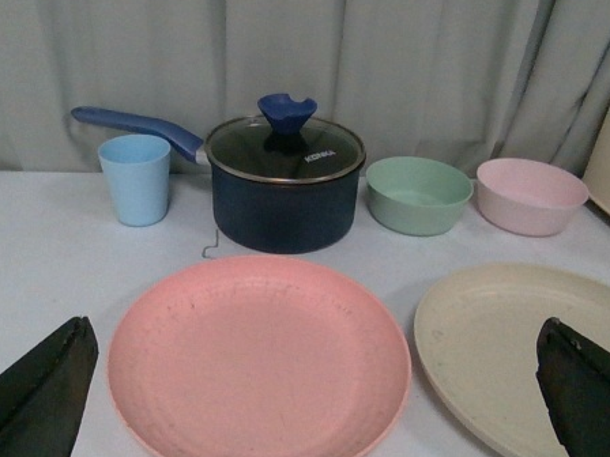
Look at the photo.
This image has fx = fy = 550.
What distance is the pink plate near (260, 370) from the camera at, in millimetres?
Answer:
435 millimetres
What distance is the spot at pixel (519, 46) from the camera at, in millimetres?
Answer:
611 millimetres
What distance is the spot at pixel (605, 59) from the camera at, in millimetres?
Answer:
642 millimetres
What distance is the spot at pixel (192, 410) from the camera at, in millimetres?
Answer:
396 millimetres
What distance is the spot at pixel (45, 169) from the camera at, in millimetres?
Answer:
666 millimetres
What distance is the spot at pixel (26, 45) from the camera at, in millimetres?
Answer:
549 millimetres
